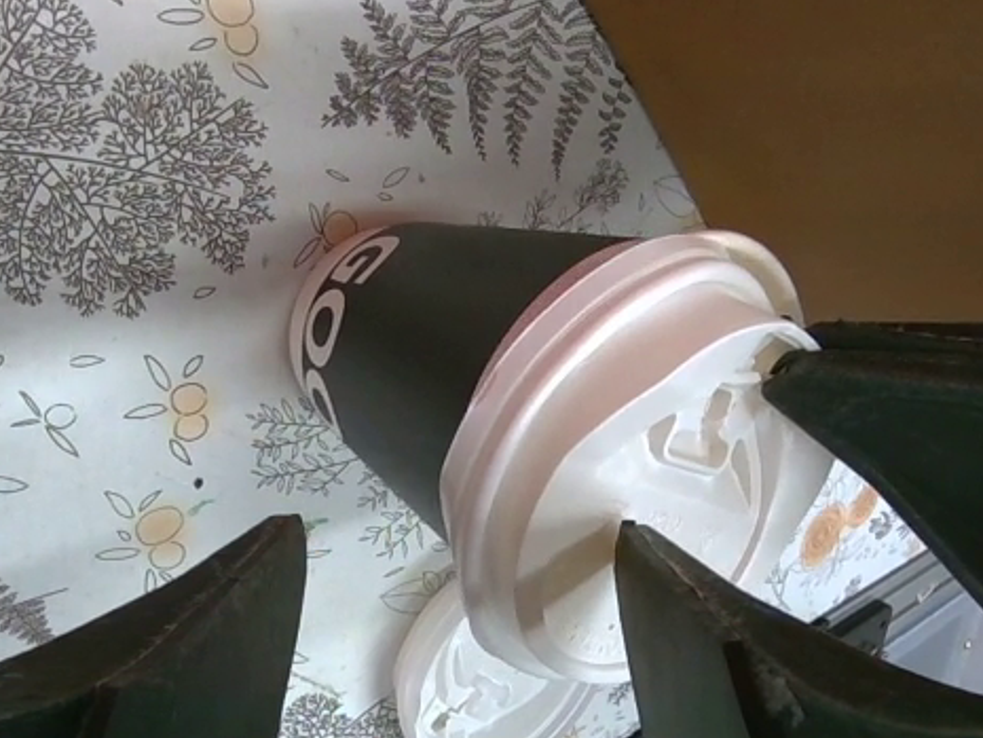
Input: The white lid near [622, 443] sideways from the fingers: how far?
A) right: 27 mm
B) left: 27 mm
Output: A) right: 27 mm
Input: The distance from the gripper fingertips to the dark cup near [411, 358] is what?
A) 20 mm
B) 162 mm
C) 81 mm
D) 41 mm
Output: D) 41 mm
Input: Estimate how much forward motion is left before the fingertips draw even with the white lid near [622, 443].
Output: 6 mm
